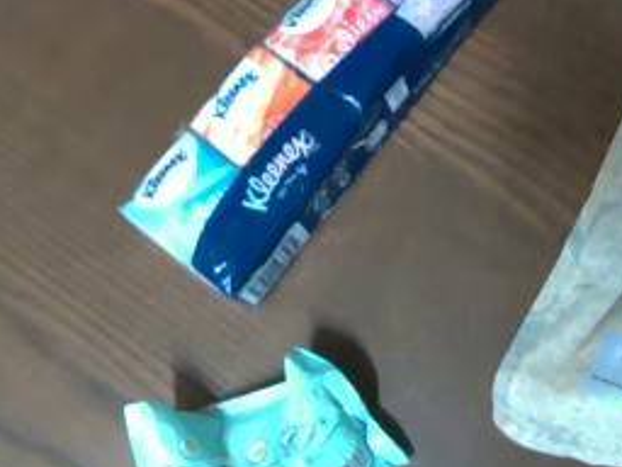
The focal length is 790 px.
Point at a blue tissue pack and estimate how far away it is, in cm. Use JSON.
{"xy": [394, 3], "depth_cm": 38.4}
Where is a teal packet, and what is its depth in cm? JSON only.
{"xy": [249, 460], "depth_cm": 37.7}
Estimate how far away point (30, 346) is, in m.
0.429
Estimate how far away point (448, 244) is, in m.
0.416
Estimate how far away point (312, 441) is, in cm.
36.5
